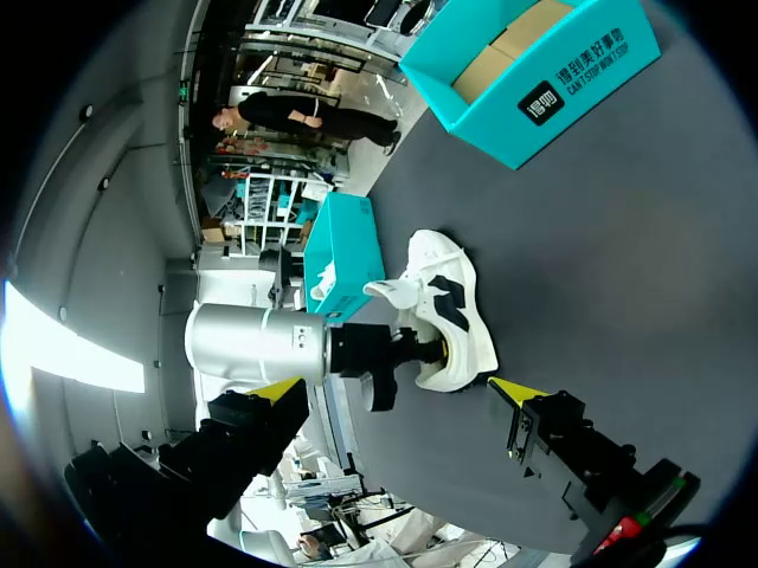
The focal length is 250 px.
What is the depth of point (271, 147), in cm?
266.3
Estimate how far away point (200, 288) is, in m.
3.953
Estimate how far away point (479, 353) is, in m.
0.362
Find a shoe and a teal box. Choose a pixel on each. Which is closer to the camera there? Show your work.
Shoe: at (438, 281), depth: about 38.9 cm
Teal box: at (344, 236), depth: about 64.1 cm
Depths: 38.9 < 64.1
Answer: shoe
